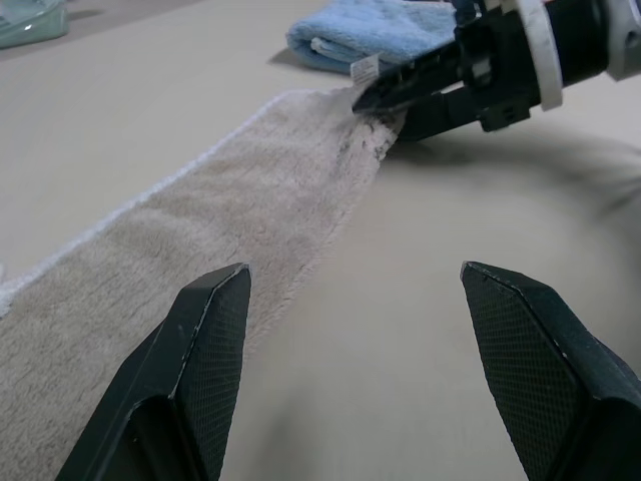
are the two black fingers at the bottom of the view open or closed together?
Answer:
they're open, with a wide gap between them.
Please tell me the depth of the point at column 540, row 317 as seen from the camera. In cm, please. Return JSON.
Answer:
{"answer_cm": 6.9}
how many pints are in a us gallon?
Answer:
there are 8 pints in a us gallon.
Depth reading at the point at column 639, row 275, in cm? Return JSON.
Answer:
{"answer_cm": 19.7}
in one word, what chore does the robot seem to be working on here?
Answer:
folding
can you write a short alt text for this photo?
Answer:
a robot gripper holds the corner of a fuzzy beige cloth on a pale tabletop, seen from between the fingers of another gripper.
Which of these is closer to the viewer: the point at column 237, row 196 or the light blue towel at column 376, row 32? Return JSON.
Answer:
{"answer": "point at column 237, row 196"}
